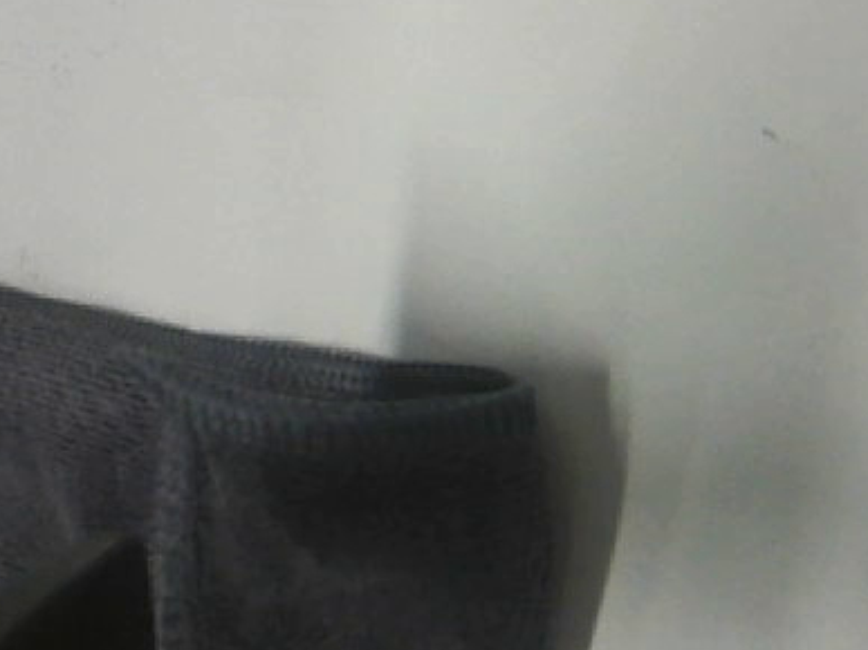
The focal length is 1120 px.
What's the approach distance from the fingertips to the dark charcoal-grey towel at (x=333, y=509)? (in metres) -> 0.027 metres.
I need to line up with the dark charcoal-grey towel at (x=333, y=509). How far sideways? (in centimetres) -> 3.1 centimetres left, approximately.
